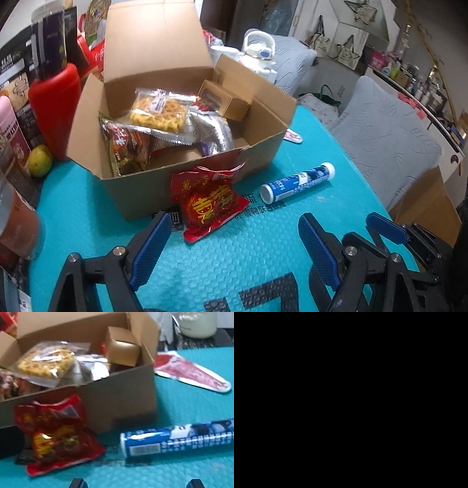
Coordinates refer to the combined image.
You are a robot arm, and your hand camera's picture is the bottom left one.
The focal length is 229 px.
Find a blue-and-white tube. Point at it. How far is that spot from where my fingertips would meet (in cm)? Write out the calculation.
Where the fingertips would meet: pixel (138, 485), depth ~ 12.9 cm
Blue-and-white tube: pixel (184, 436), depth ~ 23.7 cm
Ahead = object depth - fingertip depth = 23.7 - 12.9 = 10.8 cm
Right of the fingertips ~ 4.9 cm
Down from the fingertips ~ -2.1 cm
Straight-line distance = sqrt(ahead**2 + right**2 + down**2) = sqrt(10.8**2 + 4.9**2 + (-2.1)**2) = 12.0 cm
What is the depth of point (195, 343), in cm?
49.5
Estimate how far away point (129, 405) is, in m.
0.27
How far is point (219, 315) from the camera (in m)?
0.54
